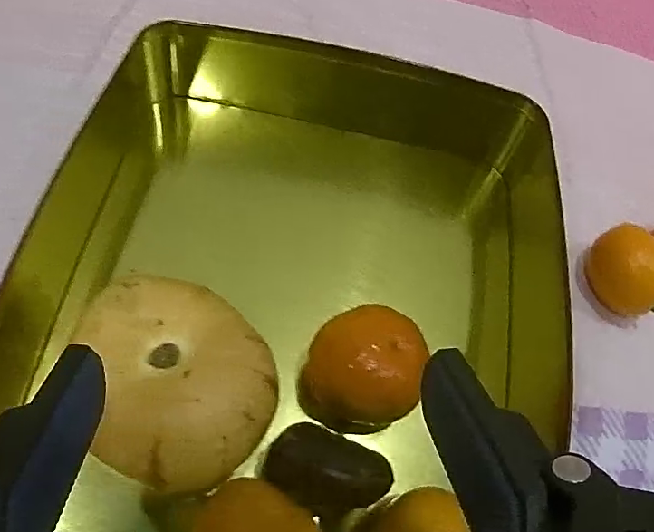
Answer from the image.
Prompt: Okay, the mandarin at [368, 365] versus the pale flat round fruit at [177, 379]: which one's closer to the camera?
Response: the pale flat round fruit

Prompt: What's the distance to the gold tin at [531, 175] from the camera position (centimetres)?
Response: 22.1 centimetres from the camera.

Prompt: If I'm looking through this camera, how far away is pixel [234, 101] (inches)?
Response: Estimated at 9.7 inches.

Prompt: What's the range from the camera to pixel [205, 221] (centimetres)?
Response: It's roughly 22.1 centimetres from the lens.

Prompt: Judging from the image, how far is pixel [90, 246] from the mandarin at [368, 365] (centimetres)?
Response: Looks like 11.8 centimetres.

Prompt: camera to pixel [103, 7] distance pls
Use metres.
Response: Looks like 0.275 metres.

